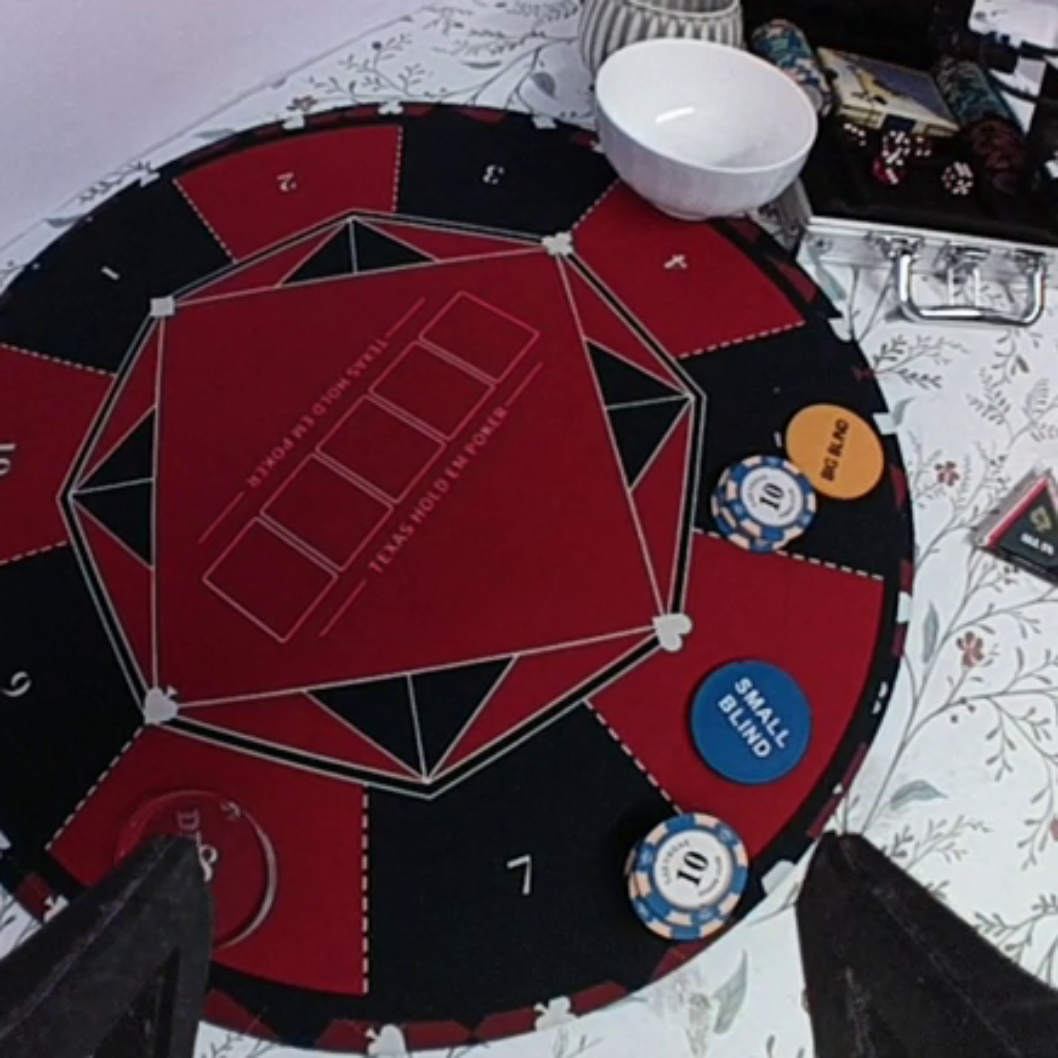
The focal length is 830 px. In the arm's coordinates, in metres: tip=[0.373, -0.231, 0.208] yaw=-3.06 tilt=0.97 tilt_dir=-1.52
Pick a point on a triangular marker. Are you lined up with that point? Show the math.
Triangular marker: pixel (1037, 532)
Spot straight below the gripper: (480, 896)
Gap right in the picture: about 0.263 m
Gap up in the picture: about 0.142 m
Picture right, in the arm's axes = (cos(yaw), sin(yaw)) = (cos(-3.06), sin(-3.06)) = (-0.997, -0.082)
Picture up, in the arm's axes = (-sin(yaw), cos(yaw)) = (0.082, -0.997)
Move = gap right * picture right + gap up * picture up = 0.263 * (-0.997, -0.082) + 0.142 * (0.082, -0.997) = (-0.251, -0.163) m
Target = tip + move = (0.373, -0.231) + (-0.251, -0.163) = (0.122, -0.394) m
Distance to move = sqrt((-0.251)^2 + (-0.163)^2) = 0.299 m
Lined up (within 0.02 m)? 0.299 >= 0.02, so no
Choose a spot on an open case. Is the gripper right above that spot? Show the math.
Open case: pixel (940, 280)
Spot straight below the gripper: (480, 896)
Gap right in the picture: about 0.256 m
Gap up in the picture: about 0.301 m
Picture right, in the arm's axes = (cos(yaw), sin(yaw)) = (cos(-3.06), sin(-3.06)) = (-0.997, -0.082)
Picture up, in the arm's axes = (-sin(yaw), cos(yaw)) = (0.082, -0.997)
Move = gap right * picture right + gap up * picture up = 0.256 * (-0.997, -0.082) + 0.301 * (0.082, -0.997) = (-0.231, -0.321) m
Target = tip + move = (0.373, -0.231) + (-0.231, -0.321) = (0.142, -0.552) m
Distance to move = sqrt((-0.231)^2 + (-0.321)^2) = 0.395 m
Lined up (within 0.02 m)? 0.395 >= 0.02, so no
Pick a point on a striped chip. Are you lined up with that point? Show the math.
Striped chip: pixel (765, 503)
Spot straight below the gripper: (480, 896)
Gap right in the picture: about 0.117 m
Gap up in the picture: about 0.153 m
Picture right, in the arm's axes = (cos(yaw), sin(yaw)) = (cos(-3.06), sin(-3.06)) = (-0.997, -0.082)
Picture up, in the arm's axes = (-sin(yaw), cos(yaw)) = (0.082, -0.997)
Move = gap right * picture right + gap up * picture up = 0.117 * (-0.997, -0.082) + 0.153 * (0.082, -0.997) = (-0.104, -0.162) m
Target = tip + move = (0.373, -0.231) + (-0.104, -0.162) = (0.269, -0.393) m
Distance to move = sqrt((-0.104)^2 + (-0.162)^2) = 0.193 m
Lined up (within 0.02 m)? 0.193 >= 0.02, so no
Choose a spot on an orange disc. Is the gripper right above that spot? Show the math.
Orange disc: pixel (833, 452)
Spot straight below the gripper: (480, 896)
Gap right in the picture: about 0.157 m
Gap up in the picture: about 0.183 m
Picture right, in the arm's axes = (cos(yaw), sin(yaw)) = (cos(-3.06), sin(-3.06)) = (-0.997, -0.082)
Picture up, in the arm's axes = (-sin(yaw), cos(yaw)) = (0.082, -0.997)
Move = gap right * picture right + gap up * picture up = 0.157 * (-0.997, -0.082) + 0.183 * (0.082, -0.997) = (-0.142, -0.195) m
Target = tip + move = (0.373, -0.231) + (-0.142, -0.195) = (0.231, -0.426) m
Distance to move = sqrt((-0.142)^2 + (-0.195)^2) = 0.241 m
Lined up (within 0.02 m)? 0.241 >= 0.02, so no
